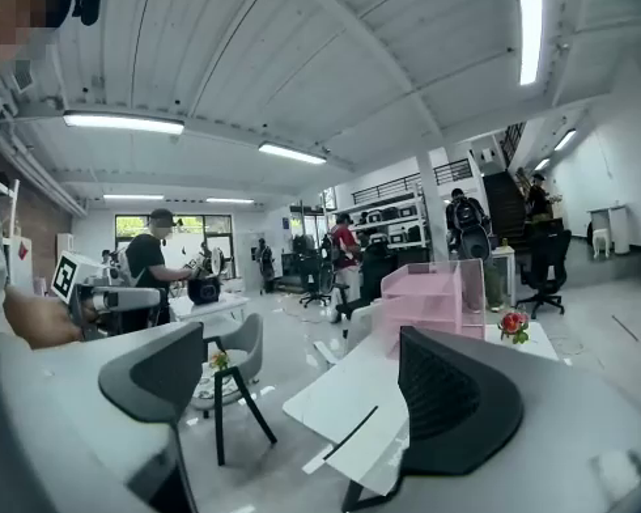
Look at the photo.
Q: how far between the organizer located at (x=432, y=302) and the point at (x=208, y=92)
Round it.
A: They're about 2.5 metres apart.
Q: Given the point at (x=229, y=172) and the organizer located at (x=432, y=302), return the one closer to the camera.
A: The organizer located at (x=432, y=302) is closer to the camera.
Q: Which one is farther, camera-wise: the point at (x=359, y=160) or the point at (x=372, y=101)?
A: The farther one is the point at (x=359, y=160).
Q: From where the camera stands, is the point at (x=279, y=109) or the point at (x=390, y=66) closer?
A: The point at (x=390, y=66) is closer to the camera.
